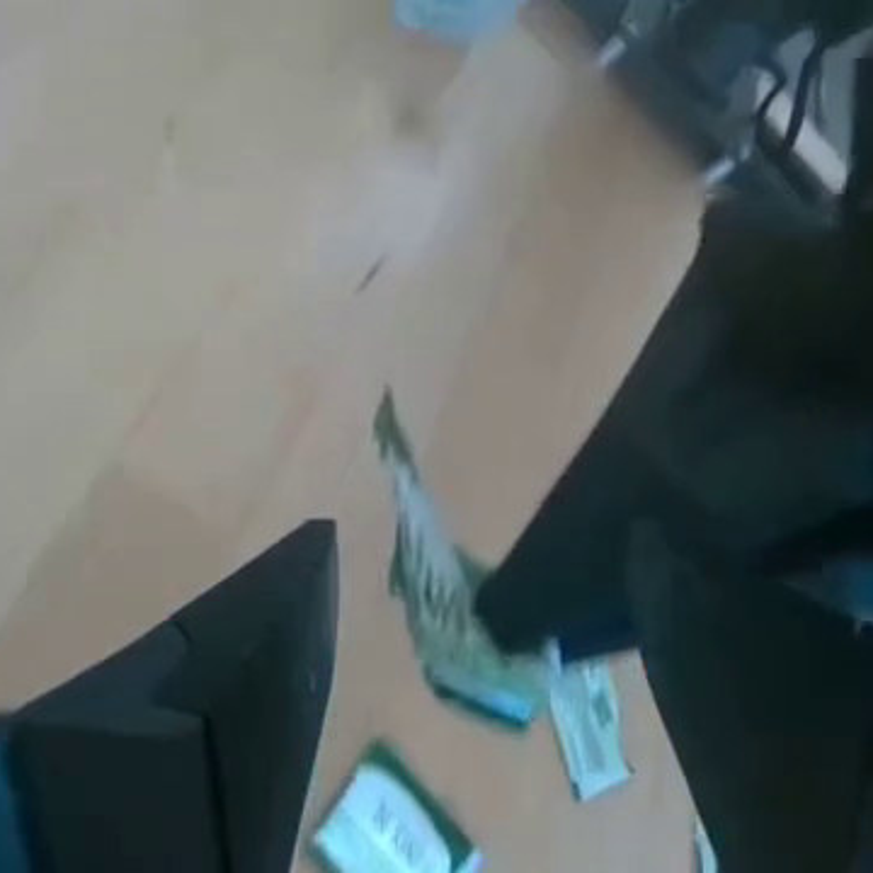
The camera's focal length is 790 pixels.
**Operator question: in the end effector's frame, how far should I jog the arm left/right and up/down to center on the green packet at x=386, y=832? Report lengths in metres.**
Left 0.012 metres, down 0.134 metres.

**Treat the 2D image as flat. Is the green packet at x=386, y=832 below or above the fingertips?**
Below.

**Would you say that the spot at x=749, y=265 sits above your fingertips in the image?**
Yes.

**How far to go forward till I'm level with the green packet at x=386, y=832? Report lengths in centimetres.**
7.8 centimetres.

